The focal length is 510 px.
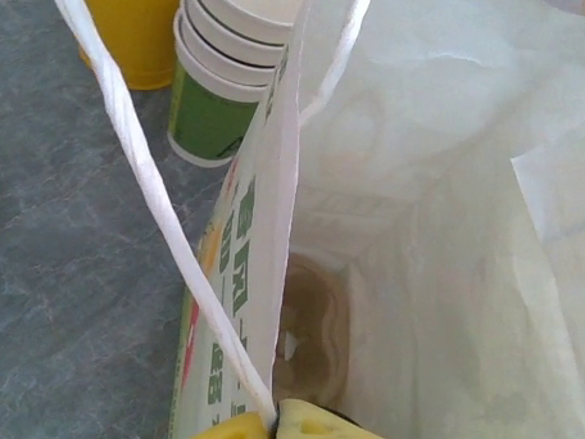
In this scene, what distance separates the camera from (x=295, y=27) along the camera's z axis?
0.14 meters

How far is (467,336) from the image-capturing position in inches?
9.29

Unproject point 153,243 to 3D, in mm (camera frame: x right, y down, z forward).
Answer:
(-103, 18, 370)

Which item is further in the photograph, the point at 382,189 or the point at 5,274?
the point at 5,274

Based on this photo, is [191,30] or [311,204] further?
[191,30]

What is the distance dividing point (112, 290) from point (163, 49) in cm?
19.6

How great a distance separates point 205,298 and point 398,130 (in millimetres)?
164

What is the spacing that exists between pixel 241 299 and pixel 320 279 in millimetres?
236

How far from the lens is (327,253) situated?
0.33 metres

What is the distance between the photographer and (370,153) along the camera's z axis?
246 mm

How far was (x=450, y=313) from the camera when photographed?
0.25 metres

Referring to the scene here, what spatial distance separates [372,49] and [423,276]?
12.7 cm

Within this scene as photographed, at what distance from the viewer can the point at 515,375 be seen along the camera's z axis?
21.0 centimetres

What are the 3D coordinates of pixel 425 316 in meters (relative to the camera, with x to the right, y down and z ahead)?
(0.070, 0.051, 0.266)

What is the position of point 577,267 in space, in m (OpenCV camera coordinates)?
(0.112, 0.019, 0.200)

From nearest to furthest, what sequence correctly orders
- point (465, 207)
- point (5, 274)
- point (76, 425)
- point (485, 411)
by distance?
point (485, 411) < point (465, 207) < point (76, 425) < point (5, 274)

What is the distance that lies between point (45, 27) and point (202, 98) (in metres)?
0.19

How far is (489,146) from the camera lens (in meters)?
0.23

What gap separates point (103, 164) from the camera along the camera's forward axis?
38.5 centimetres

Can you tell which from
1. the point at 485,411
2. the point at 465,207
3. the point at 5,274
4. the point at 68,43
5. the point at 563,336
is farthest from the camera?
the point at 68,43

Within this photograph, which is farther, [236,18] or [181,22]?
[181,22]

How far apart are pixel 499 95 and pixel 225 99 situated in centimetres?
18.3

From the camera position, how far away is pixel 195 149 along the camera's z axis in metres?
0.40
